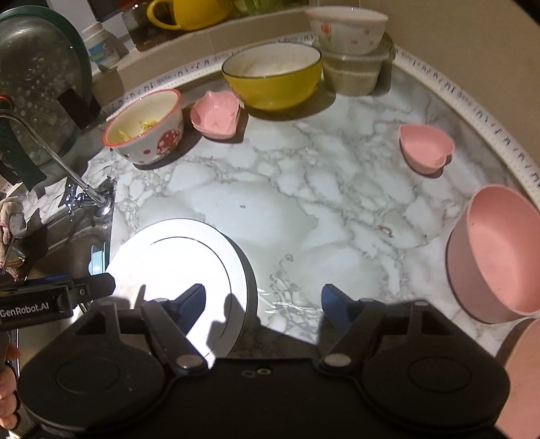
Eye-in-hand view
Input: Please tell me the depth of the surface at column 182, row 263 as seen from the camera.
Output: That's 0.225 m.
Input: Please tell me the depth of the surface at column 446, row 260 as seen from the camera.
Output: That's 0.180 m.
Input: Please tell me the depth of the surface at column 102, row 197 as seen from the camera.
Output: That's 0.311 m.
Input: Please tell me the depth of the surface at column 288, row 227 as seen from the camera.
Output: That's 0.227 m.
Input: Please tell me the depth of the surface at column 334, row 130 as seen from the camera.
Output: That's 0.283 m.
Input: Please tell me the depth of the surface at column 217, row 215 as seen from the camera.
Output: That's 0.248 m.
